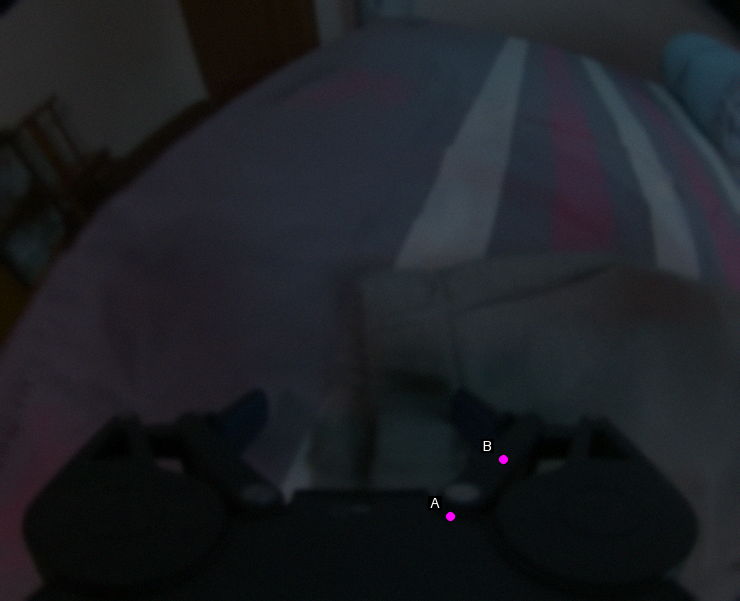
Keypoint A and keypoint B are 1.0 in apart.
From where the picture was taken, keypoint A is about 2.1 in away.
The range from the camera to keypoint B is 2.8 in.
